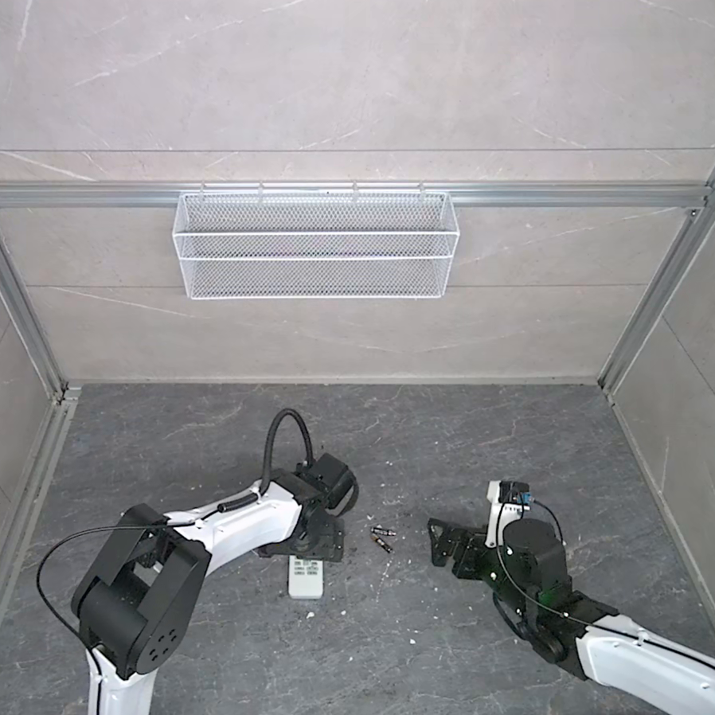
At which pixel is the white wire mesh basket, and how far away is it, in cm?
(266, 255), 89.6 cm
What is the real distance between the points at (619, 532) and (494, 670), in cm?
35.6
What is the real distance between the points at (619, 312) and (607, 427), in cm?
22.6
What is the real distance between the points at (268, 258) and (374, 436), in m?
0.417
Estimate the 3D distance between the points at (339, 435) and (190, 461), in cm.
29.2
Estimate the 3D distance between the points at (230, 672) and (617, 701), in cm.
56.1
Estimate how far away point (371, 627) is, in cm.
89.6
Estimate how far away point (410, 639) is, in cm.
88.5
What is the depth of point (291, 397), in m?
1.206
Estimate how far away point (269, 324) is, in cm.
116.2
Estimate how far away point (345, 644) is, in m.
0.883
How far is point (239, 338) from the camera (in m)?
1.175
